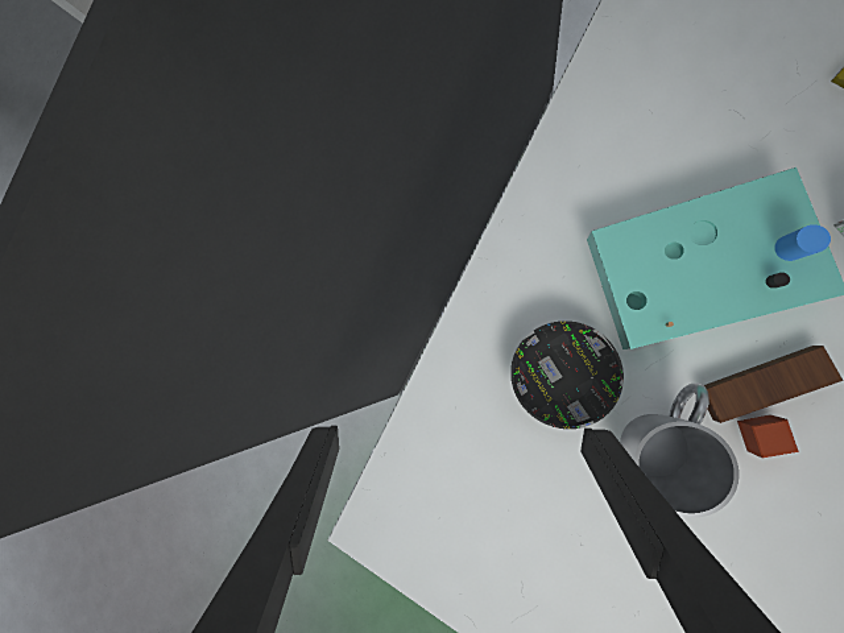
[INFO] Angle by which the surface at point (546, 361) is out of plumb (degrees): 90
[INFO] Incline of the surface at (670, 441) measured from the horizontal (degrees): 0
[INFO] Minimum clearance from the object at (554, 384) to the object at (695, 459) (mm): 25
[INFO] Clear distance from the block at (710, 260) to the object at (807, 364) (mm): 41
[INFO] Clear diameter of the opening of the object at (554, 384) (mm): 104
